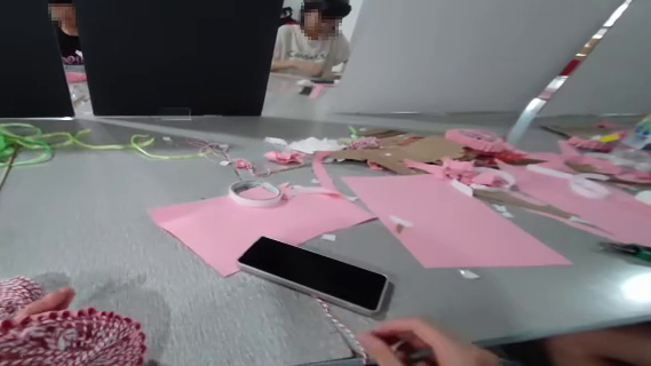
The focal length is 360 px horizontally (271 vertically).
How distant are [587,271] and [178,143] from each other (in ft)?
2.449

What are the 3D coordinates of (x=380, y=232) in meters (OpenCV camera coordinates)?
(0.073, 0.100, 0.576)

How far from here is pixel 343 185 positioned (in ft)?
2.331

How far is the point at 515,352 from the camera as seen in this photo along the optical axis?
137.5cm

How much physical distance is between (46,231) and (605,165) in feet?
4.096

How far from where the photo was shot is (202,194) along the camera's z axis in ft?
1.869

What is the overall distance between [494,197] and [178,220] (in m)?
0.590

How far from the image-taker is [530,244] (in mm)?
642

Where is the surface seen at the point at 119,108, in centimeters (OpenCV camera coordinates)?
(-54.8, -27.4, 88.5)

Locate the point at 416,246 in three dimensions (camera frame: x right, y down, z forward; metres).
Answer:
(0.119, 0.122, 0.559)

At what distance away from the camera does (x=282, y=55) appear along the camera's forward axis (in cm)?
209.0

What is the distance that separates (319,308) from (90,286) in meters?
0.253

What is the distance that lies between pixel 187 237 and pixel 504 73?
1.618 m

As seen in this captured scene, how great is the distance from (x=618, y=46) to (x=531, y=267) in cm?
129.1

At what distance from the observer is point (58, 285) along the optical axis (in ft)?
1.041

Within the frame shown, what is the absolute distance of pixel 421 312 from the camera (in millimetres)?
426

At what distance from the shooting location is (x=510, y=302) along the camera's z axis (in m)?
0.487

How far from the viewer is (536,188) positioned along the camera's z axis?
2.928 ft
